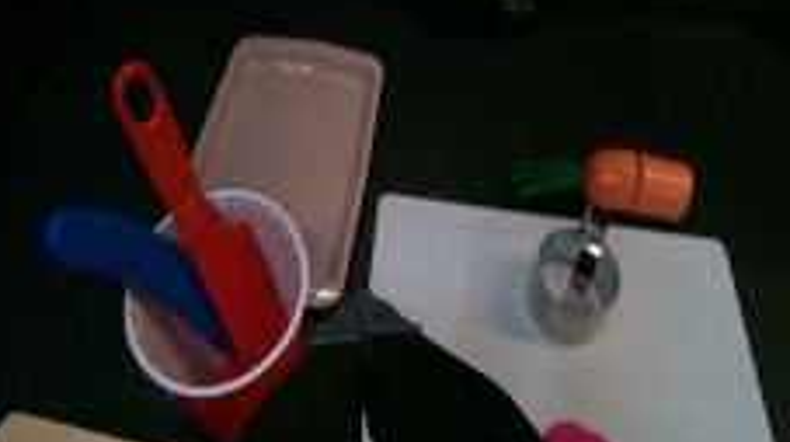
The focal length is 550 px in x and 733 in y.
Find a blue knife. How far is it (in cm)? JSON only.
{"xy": [127, 259], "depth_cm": 27.0}
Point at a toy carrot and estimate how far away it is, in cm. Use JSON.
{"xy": [635, 179], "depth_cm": 39.9}
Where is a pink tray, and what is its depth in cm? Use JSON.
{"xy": [290, 137], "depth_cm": 46.1}
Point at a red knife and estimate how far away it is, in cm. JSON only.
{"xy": [172, 154], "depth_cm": 28.0}
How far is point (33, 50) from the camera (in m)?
0.498
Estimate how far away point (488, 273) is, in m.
0.399
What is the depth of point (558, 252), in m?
0.369
